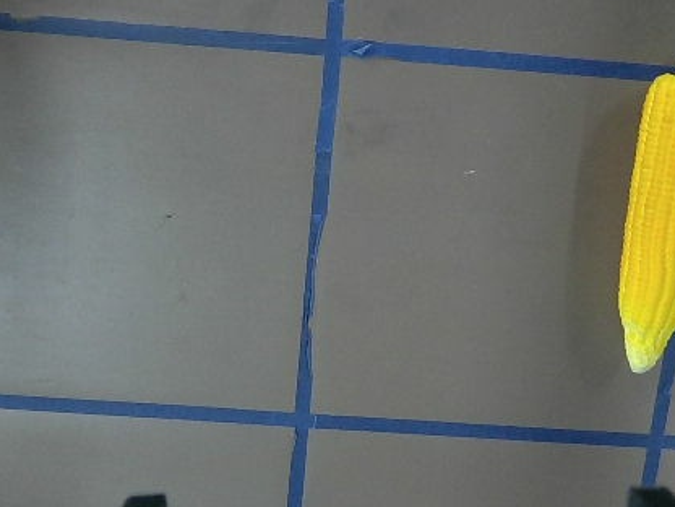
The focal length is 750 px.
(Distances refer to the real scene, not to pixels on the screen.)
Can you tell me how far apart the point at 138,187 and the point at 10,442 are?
0.194m

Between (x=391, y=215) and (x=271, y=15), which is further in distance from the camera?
(x=391, y=215)

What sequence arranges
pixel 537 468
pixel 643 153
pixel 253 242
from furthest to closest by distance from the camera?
pixel 537 468, pixel 253 242, pixel 643 153

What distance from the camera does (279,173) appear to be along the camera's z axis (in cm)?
46.4

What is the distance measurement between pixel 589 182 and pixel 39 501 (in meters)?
0.418

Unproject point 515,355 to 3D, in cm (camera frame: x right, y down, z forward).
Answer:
(11.6, 6.6, 49.5)

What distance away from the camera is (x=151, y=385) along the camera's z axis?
0.494 m

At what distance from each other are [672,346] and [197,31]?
363 mm

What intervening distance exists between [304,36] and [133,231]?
0.523 ft

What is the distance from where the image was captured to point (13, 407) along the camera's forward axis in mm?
495

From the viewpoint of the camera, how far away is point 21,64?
0.445m

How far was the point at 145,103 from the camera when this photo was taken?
452 mm

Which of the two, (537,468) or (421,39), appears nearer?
(421,39)

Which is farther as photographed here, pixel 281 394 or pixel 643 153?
pixel 281 394

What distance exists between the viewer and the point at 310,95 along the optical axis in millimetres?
453

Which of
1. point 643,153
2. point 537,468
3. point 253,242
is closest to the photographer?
point 643,153

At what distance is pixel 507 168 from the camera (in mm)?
467

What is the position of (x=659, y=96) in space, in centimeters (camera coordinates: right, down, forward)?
(18.4, -8.9, 42.8)

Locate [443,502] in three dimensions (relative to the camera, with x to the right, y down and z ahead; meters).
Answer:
(0.073, 0.170, 0.519)

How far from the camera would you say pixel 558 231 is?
0.477 m

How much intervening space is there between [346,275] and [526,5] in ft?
0.644

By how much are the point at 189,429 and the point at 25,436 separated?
0.108 metres

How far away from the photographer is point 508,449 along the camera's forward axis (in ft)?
1.676
